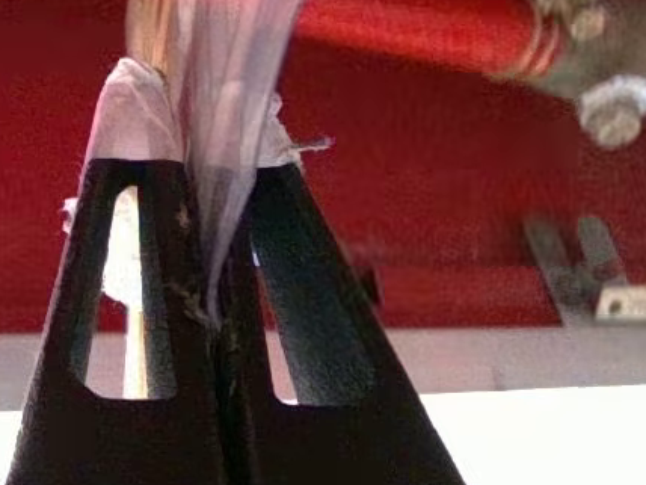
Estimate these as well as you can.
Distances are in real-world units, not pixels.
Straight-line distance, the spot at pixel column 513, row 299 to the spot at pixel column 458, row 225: 3.2 cm.
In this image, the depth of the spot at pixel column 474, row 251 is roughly 37.8 cm.
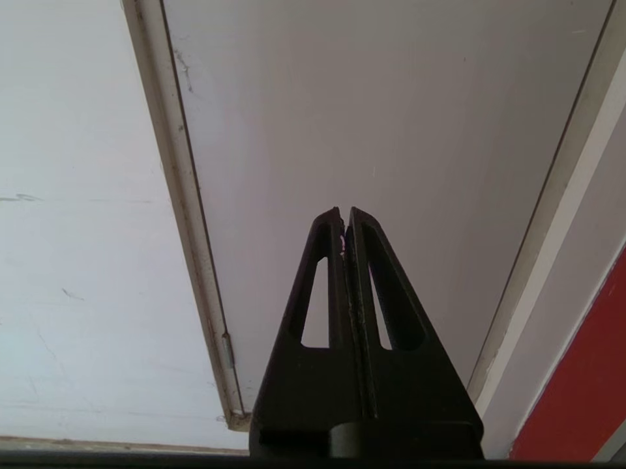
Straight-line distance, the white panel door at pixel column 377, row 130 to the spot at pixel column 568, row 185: 27.6 cm.
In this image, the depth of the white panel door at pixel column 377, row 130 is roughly 56.5 cm.
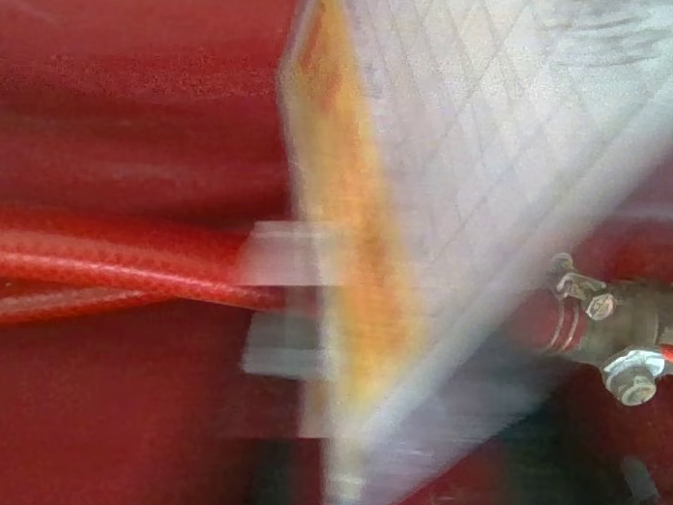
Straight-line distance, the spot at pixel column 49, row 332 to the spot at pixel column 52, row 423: 3.7 cm.
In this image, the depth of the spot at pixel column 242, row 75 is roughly 23.0 cm.
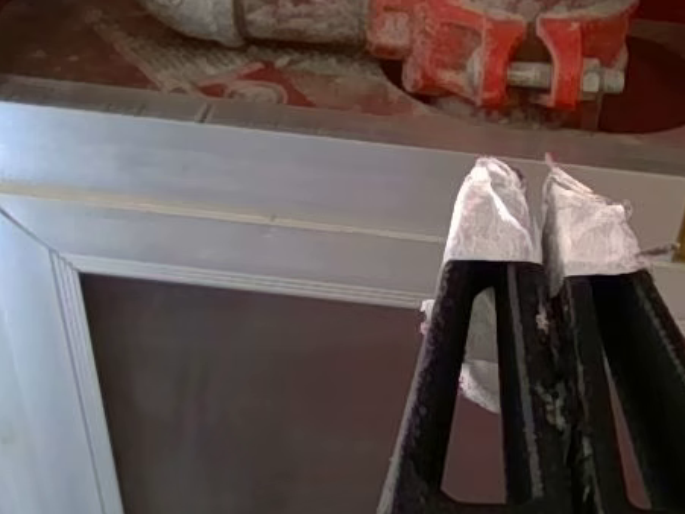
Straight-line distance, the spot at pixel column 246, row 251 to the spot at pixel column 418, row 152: 7.8 cm.
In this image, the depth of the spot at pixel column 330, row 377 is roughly 41.1 cm.
